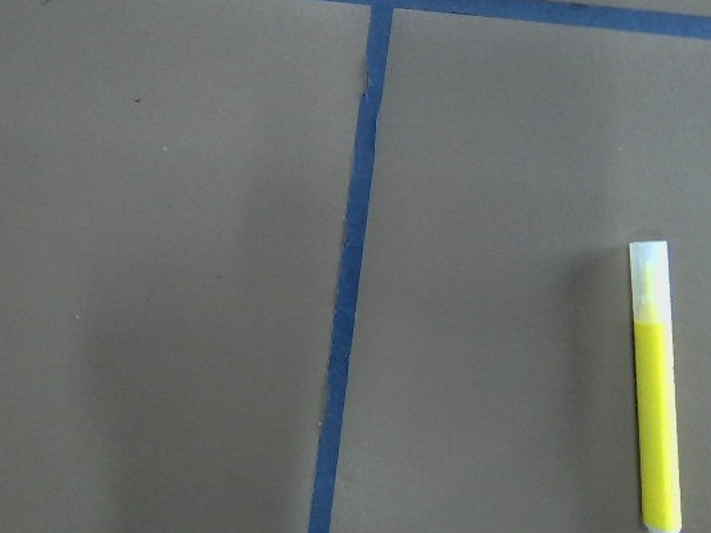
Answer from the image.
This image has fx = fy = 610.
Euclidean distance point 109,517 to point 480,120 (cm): 25.9
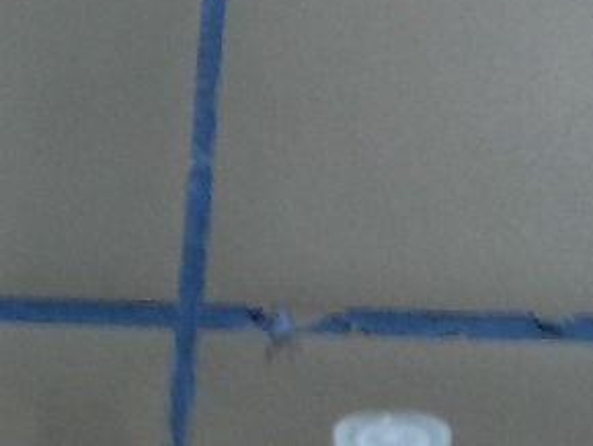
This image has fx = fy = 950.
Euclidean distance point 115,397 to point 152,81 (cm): 12.8
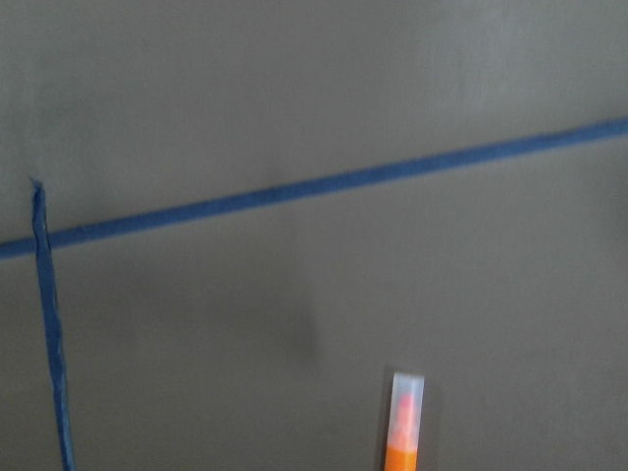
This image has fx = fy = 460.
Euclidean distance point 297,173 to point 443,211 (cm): 8.5
